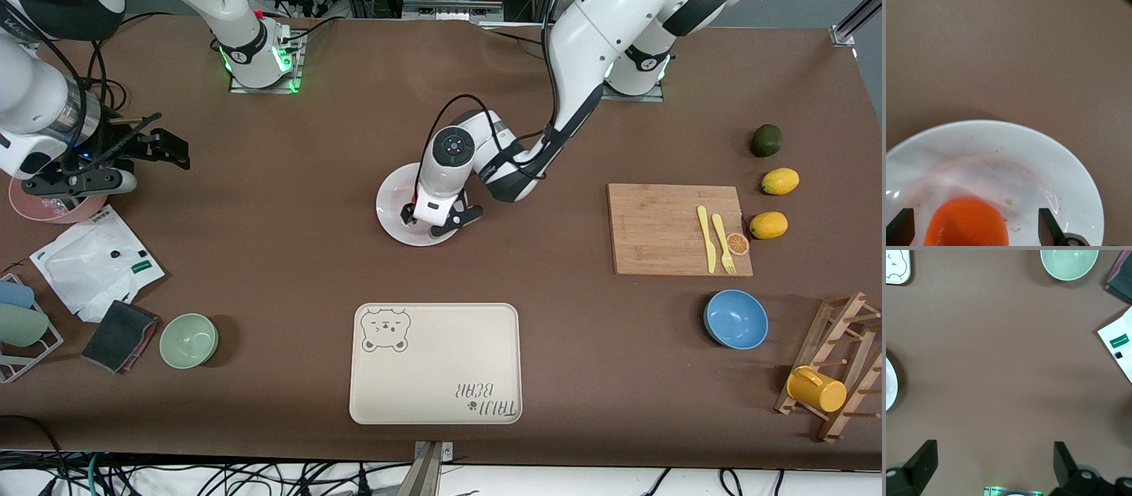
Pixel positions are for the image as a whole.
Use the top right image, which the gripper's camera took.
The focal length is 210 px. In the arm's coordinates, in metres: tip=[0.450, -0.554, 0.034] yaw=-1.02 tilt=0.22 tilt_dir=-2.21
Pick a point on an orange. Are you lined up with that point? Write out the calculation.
Orange: pixel (966, 231)
Spot straight below the gripper: (975, 185)
Offset right in the picture ≈ -0.009 m
Offset up in the picture ≈ -0.016 m
Picture right, in the arm's axes = (cos(yaw), sin(yaw)) = (cos(-1.02), sin(-1.02)) = (0.523, -0.852)
Picture up, in the arm's axes = (-sin(yaw), cos(yaw)) = (0.852, 0.523)
Move = offset right × picture right + offset up × picture up = -0.009 × (0.523, -0.852) + (-0.016) × (0.852, 0.523) = (-0.018, -0.001) m
Goal = tip + move = (0.450, -0.554) + (-0.018, -0.001) = (0.432, -0.555) m
Distance to move = √((-0.018)² + (-0.001)²) = 0.018 m
Lined up (within 0.02 m)? 0.018 < 0.02, so yes
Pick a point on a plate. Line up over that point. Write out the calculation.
Plate: pixel (977, 147)
Spot straight below the gripper: (975, 185)
Offset right in the picture ≈ 0.003 m
Offset up in the picture ≈ 0.043 m
Picture right, in the arm's axes = (cos(yaw), sin(yaw)) = (cos(-1.02), sin(-1.02)) = (0.523, -0.852)
Picture up, in the arm's axes = (-sin(yaw), cos(yaw)) = (0.852, 0.523)
Move = offset right × picture right + offset up × picture up = 0.003 × (0.523, -0.852) + 0.043 × (0.852, 0.523) = (0.038, 0.020) m
Goal = tip + move = (0.450, -0.554) + (0.038, 0.020) = (0.488, -0.534) m
Distance to move = √(0.038² + 0.020²) = 0.043 m
Already lined up (within 0.02 m)? 0.043 ≥ 0.02, so no
